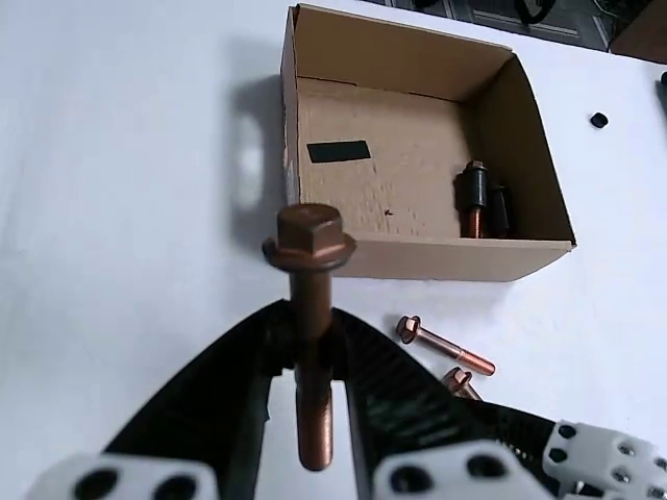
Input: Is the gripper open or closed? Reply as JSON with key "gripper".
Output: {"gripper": "closed"}
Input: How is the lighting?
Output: Bright, with soft shadows
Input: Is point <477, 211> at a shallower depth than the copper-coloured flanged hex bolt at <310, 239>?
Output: No.
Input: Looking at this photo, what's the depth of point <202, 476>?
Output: 7.3 centimeters.
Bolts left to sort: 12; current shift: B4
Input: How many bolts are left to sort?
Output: 12 bolts
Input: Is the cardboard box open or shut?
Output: Open
